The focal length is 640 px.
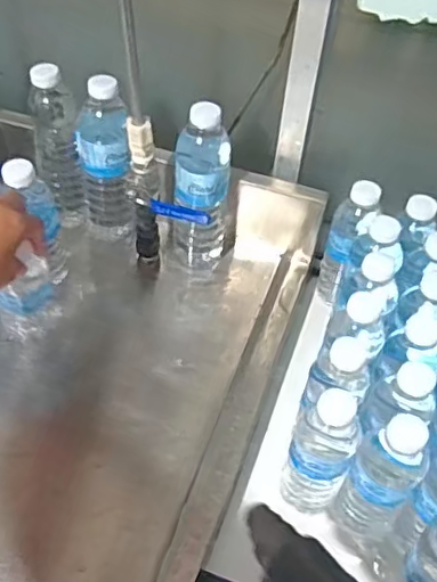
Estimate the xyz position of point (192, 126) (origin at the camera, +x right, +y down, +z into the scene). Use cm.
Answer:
(-2.8, -17.2, 67.9)

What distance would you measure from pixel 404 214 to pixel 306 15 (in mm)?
232

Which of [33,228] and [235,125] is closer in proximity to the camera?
[33,228]

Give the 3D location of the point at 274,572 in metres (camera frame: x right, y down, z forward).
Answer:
(0.038, 0.194, 0.429)

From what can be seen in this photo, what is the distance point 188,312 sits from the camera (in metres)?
0.810

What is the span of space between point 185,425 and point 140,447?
0.168 ft

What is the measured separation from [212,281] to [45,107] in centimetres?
28.4

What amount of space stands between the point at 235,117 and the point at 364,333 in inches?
12.53

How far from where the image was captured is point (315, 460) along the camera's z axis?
0.570 meters

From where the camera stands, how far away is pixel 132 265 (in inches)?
32.51

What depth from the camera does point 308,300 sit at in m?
0.813

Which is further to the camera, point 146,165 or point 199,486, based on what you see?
point 146,165

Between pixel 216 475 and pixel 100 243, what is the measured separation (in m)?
0.358

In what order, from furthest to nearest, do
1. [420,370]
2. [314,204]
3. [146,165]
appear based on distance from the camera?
1. [314,204]
2. [146,165]
3. [420,370]

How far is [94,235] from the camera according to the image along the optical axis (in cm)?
83.9

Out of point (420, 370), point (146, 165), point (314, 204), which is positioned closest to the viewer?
point (420, 370)

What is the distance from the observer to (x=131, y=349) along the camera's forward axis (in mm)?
715

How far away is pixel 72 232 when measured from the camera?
0.836 meters

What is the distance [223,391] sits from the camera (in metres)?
0.682

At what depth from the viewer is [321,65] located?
26.41 inches

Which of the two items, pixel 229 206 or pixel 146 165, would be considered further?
pixel 229 206

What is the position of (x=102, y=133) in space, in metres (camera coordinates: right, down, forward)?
(-0.131, -0.176, 0.719)

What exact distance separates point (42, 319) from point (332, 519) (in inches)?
15.08
